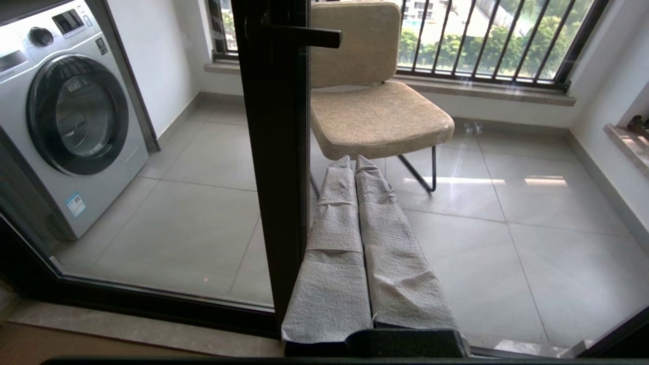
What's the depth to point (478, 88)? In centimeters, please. The camera sees point (478, 88) at a depth of 201.1 centimeters.
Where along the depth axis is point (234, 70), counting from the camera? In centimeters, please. From where the picture was taken, point (234, 70) is about 211.2 centimeters away.
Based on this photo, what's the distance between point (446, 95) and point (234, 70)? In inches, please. Measured in 3D, the distance from point (446, 95) to point (234, 70) is 53.2 inches.
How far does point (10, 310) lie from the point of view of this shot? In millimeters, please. The camera sees point (10, 310) at a depth of 1133 millimeters.
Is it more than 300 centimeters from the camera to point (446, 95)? no
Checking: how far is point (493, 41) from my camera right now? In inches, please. From the lens, point (493, 41) is about 76.1 inches away.
